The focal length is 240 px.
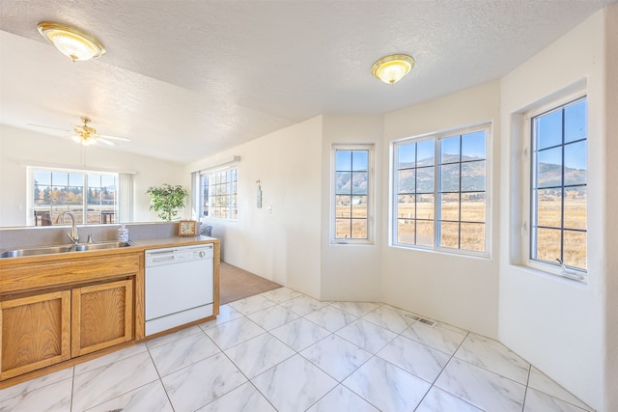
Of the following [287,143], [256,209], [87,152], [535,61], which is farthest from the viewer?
[87,152]

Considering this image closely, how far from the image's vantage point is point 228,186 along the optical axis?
5.31 m

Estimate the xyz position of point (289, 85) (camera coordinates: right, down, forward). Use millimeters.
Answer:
(-193, -1178, 2357)

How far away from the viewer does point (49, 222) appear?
550 centimetres

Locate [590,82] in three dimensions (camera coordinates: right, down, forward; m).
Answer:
(1.76, -0.77, 1.51)

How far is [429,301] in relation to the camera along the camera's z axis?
2.64m

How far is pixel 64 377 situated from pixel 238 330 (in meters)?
1.25

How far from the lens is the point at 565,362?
1646 millimetres

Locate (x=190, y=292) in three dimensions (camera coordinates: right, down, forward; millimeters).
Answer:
(-1190, 874, 2430)

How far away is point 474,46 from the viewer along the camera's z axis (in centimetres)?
174

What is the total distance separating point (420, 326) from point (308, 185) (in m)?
2.06

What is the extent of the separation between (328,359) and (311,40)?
2.42 metres

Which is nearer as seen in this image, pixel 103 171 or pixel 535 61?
pixel 535 61

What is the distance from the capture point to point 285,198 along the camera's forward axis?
368 cm

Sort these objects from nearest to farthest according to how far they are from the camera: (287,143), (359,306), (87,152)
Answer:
1. (359,306)
2. (287,143)
3. (87,152)

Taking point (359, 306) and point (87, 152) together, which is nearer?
point (359, 306)

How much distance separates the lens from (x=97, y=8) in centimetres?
141

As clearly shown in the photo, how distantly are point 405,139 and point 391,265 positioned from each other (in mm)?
1528

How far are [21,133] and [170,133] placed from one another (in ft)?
11.8

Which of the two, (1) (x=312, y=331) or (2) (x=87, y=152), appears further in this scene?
(2) (x=87, y=152)

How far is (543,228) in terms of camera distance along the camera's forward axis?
1.97 m

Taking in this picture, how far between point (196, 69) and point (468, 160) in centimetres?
272

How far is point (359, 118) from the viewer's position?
10.0 ft
